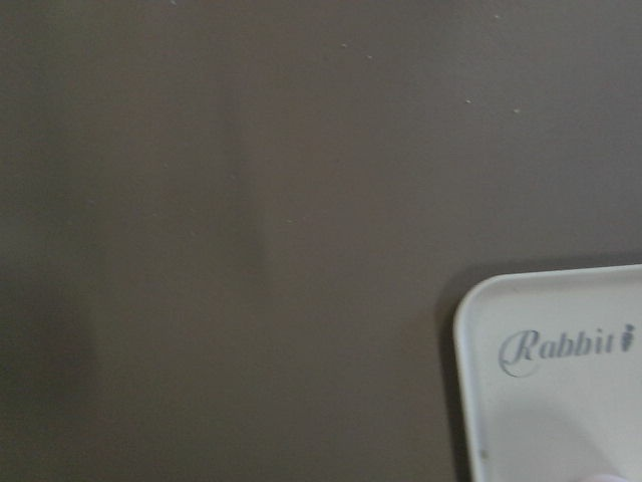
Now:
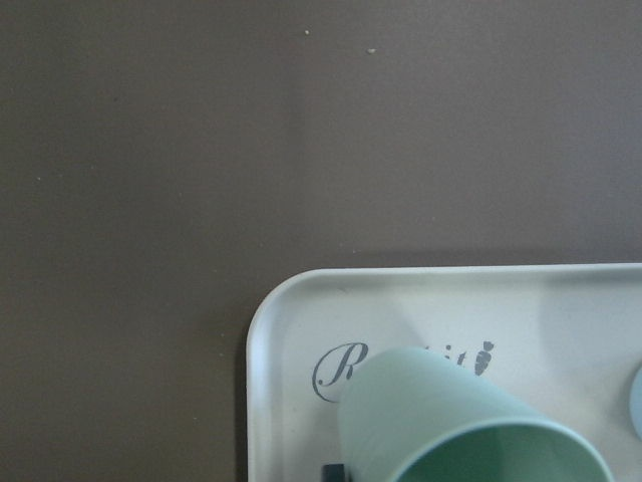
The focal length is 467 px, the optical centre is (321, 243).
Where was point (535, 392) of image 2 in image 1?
out of view
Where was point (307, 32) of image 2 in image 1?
[468, 105]
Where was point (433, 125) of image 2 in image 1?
[567, 162]
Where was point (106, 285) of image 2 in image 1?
[343, 301]
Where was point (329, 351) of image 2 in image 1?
[509, 338]
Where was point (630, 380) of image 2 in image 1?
out of view
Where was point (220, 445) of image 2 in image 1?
[435, 414]
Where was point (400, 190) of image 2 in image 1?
[548, 212]
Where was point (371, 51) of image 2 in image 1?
[516, 113]
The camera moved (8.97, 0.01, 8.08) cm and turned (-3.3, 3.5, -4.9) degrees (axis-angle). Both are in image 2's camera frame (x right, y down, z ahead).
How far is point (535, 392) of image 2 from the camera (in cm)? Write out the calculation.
In image 1: out of view, so can't triangulate
Depth ≈ 22.7 cm
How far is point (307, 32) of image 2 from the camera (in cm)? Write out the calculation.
In image 1: (468, 105)
Lens distortion: small
Without the rotation = (468, 105) rotated by (3.3, -3.5, 4.9) degrees = (452, 90)
Parallax in x = 452 - 307 = 145 px
Pixels from centre = 452 - 321 = 131 px
Depth = (focal length · move right - pixels from centre · move ahead) / parallax = (467 · 8.97 - 131 · 8.08) / 145 = (4188.99 - 1058.48) / 145 = 3130.51 / 145 = 21.6 cm
